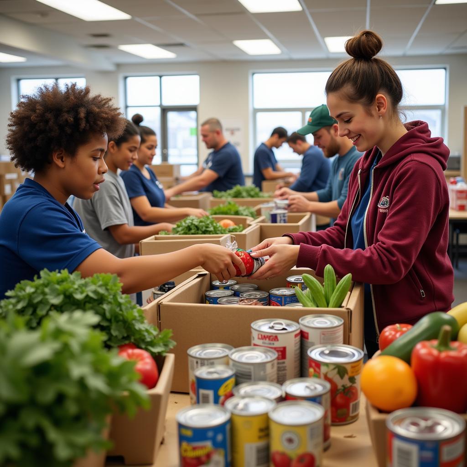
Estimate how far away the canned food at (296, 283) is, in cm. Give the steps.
Opposite edges: (286, 286), (306, 286)
True size ≈ 6.4 cm
Size in pixels = 306 - 286 = 20 px
Focal length ≈ 530 px
Distance = focal length · true size / size in pixels = 530 · 6.4 / 20 = 169.6 cm
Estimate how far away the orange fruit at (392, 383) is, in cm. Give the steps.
Opposite edges: (360, 383), (417, 383)
True size ≈ 10.6 cm
Size in pixels = 417 - 360 = 57 px
Distance = focal length · true size / size in pixels = 530 · 10.6 / 57 = 98.6 cm
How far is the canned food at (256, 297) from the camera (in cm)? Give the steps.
Opposite edges: (240, 294), (269, 299)
True size ≈ 9.1 cm
Size in pixels = √((269 - 240)² + (299 - 294)²) = 29 px
Distance = focal length · true size / size in pixels = 530 · 9.1 / 29 = 166.3 cm
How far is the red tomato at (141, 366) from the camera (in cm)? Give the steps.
Opposite edges: (124, 345), (155, 386)
True size ≈ 10.5 cm
Size in pixels = √((155 - 124)² + (386 - 345)²) = 51 px
Distance = focal length · true size / size in pixels = 530 · 10.5 / 51 = 109.1 cm
